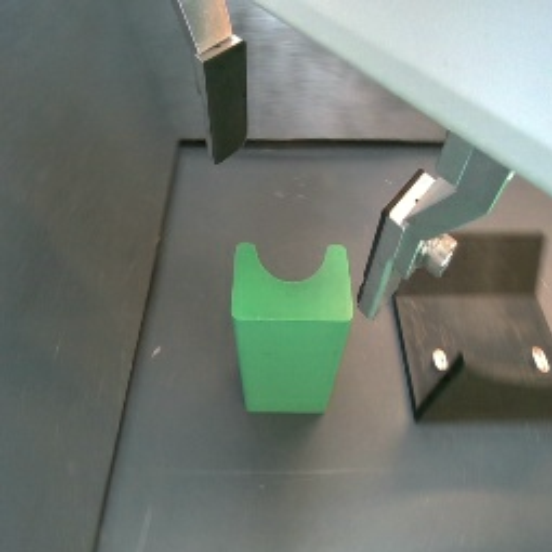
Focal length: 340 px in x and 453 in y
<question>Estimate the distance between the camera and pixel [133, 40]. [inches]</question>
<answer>13.7</answer>
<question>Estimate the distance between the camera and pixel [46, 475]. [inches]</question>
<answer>7.4</answer>
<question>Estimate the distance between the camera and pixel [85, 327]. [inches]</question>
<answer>9.0</answer>
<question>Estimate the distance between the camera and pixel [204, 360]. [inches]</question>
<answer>10.3</answer>
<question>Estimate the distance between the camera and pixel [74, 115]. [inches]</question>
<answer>10.6</answer>
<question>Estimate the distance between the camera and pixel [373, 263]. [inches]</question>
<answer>4.8</answer>
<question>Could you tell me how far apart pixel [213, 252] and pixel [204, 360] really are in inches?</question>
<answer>3.1</answer>
